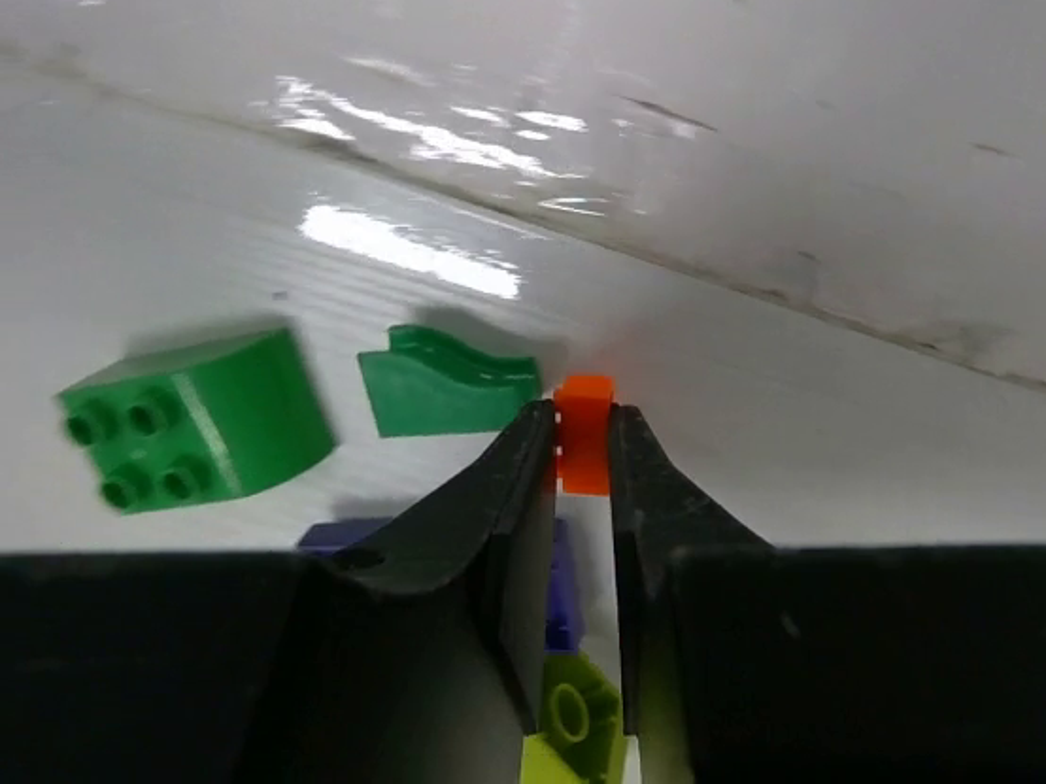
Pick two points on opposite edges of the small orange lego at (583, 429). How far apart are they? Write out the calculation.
Actual size ~ 2.4 cm
Edges: (583, 376), (583, 494)
Size in pixels = 494 - 376 = 118 px
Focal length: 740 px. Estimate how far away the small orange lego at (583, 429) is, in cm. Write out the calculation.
Distance = focal length * actual size / size in pixels = 740 * 2.4 / 118 = 15.1 cm
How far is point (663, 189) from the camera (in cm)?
13.8
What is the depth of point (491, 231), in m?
0.148
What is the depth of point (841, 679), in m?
0.030
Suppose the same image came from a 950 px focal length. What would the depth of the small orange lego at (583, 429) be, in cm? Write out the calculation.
Distance = focal length * actual size / size in pixels = 950 * 2.4 / 118 = 19.3 cm
